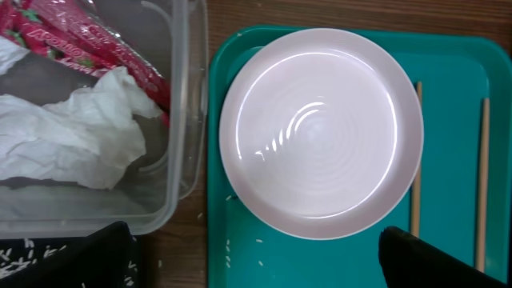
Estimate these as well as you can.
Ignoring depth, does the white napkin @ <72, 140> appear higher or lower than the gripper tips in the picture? higher
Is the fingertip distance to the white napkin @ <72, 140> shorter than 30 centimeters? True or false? true
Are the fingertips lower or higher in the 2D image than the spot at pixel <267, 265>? higher
